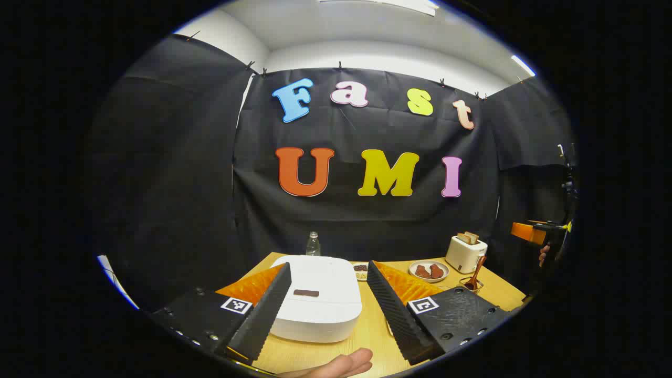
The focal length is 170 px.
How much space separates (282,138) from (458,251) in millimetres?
1101

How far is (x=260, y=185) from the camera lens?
0.85 meters

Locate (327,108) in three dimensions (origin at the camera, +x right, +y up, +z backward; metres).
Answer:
(-0.044, 0.540, -0.846)

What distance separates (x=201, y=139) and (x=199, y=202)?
1.155 feet

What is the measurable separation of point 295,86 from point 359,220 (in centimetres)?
100.0

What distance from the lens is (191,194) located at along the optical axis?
0.57m

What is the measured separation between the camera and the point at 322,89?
840mm

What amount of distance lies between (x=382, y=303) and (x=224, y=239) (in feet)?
3.14

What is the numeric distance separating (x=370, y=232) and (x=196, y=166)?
989mm

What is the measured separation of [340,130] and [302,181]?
376 millimetres

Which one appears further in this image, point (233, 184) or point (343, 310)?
point (233, 184)

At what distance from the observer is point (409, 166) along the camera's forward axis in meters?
0.85

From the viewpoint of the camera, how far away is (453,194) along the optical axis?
0.85m

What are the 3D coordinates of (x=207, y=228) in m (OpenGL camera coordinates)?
(-0.653, -0.213, -0.653)

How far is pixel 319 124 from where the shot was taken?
85.2 cm

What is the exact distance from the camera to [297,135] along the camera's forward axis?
33.61 inches

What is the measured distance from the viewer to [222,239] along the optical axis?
74.5 cm

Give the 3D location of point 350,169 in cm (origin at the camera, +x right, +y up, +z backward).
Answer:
(8.0, 13.1, -86.3)

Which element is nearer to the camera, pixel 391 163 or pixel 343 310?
pixel 343 310

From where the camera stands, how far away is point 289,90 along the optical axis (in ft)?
2.72

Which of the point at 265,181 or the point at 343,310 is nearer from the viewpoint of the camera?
the point at 343,310
